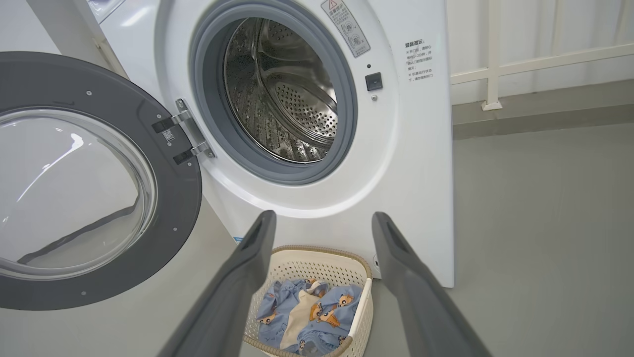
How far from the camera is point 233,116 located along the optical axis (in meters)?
0.55

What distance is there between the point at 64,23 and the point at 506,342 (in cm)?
222.1

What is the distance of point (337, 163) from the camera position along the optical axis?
0.44 meters

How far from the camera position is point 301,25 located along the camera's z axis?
32.7cm

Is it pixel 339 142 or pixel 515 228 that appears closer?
pixel 339 142

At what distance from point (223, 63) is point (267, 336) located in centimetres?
55.9

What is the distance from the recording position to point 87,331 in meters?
0.73

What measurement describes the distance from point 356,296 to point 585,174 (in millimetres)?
733

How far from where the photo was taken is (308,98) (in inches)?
28.79

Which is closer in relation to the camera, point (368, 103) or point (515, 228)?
point (368, 103)

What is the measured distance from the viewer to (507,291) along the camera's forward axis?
46.8cm

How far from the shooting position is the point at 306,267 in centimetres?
59.6

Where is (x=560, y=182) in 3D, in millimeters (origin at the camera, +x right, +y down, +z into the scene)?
(677, 13, 649)

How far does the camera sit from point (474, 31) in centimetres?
87.8

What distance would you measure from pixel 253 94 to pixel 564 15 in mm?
1058

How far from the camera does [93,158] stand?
0.41m

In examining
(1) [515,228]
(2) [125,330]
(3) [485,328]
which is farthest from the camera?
(2) [125,330]

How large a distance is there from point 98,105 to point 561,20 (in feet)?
4.31

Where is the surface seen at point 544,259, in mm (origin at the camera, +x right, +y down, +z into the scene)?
(480, 170, 493)

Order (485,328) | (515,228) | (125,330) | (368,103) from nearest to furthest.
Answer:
(368,103) < (485,328) < (515,228) < (125,330)

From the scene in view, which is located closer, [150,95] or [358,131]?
[358,131]

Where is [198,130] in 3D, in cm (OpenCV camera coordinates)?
(-24.6, -10.0, 51.9)

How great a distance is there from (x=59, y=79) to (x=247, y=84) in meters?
0.41
